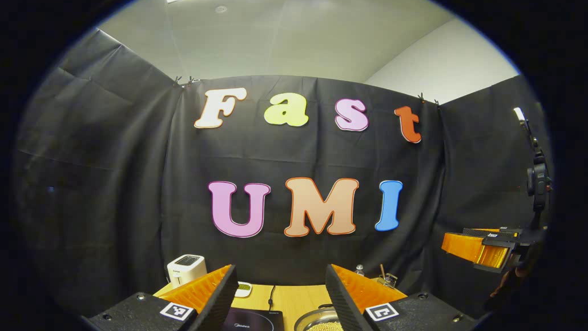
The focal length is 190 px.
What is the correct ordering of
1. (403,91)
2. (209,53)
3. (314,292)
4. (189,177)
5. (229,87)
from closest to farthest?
(314,292)
(189,177)
(229,87)
(403,91)
(209,53)

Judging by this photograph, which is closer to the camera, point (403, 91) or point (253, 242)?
point (253, 242)

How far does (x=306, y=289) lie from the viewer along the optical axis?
67.0 centimetres

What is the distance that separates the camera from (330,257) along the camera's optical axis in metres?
0.757

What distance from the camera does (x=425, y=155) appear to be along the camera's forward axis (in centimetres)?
86.9

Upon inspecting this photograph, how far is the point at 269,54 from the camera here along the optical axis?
140.8 centimetres

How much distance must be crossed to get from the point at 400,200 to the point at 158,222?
1.242m

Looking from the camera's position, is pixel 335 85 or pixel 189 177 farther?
pixel 335 85

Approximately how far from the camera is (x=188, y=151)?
0.813 m

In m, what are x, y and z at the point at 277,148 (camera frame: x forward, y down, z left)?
(0.837, -0.091, 0.074)

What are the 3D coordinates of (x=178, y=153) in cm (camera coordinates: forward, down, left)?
(80.7, -8.7, 59.2)

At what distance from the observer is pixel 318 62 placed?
1.494m

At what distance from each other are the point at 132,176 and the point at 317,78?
1120 millimetres

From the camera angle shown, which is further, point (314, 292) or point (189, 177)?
point (189, 177)

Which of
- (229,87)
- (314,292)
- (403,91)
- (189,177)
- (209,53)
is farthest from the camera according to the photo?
(209,53)

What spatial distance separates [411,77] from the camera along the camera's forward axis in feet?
3.355

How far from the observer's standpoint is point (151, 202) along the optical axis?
2.182 feet

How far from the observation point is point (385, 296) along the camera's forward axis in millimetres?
71

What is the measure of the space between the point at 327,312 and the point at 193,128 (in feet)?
3.554

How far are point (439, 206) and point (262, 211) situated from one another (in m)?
1.013

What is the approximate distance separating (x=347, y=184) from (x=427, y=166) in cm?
53.8

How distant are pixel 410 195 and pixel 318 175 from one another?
534 mm

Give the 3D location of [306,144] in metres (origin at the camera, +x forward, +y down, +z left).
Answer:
(0.849, -0.110, -0.058)
